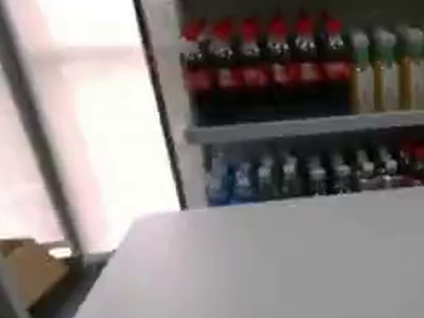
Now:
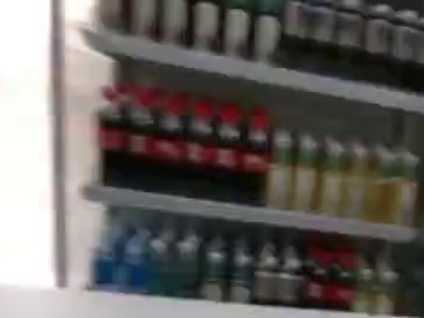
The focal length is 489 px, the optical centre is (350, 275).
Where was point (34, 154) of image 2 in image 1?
[124, 117]
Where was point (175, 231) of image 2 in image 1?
[275, 157]
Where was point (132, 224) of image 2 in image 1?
[235, 158]
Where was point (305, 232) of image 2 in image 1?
[394, 133]
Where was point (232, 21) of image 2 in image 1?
out of view
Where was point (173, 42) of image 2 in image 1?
out of view
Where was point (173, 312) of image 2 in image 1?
[340, 206]
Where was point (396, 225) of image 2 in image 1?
out of view
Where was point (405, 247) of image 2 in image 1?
out of view
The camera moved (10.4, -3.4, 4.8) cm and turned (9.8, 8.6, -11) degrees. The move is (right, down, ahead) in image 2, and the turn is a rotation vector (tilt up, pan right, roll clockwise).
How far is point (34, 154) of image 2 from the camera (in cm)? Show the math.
In image 1: (124, 117)
Lens distortion: small
With the camera's turn undone = (124, 117) rotated by (-9.8, -8.6, 11) degrees = (71, 148)
Shift in x = 71 - 34 = 37 px
Pixels from centre = 71 - 350 = -279 px
Depth = (focal length × move right - pixels from centre × move ahead) / shift = (489 × 10.4 - (-279) × 4.8) / 37 = (5085.6 - (-1339.2)) / 37 = 6424.8 / 37 = 173.6 cm
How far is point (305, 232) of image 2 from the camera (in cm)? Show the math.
In image 1: (394, 133)
Lens distortion: small
With the camera's turn undone = (394, 133) rotated by (-9.8, -8.6, 11) degrees = (338, 224)
Shift in x = 338 - 305 = 33 px
Pixels from centre = 338 - 350 = -12 px
Depth = (focal length × move right - pixels from centre × move ahead) / shift = (489 × 10.4 - (-12) × 4.8) / 33 = (5085.6 - (-57.6)) / 33 = 5143.2 / 33 = 155.9 cm
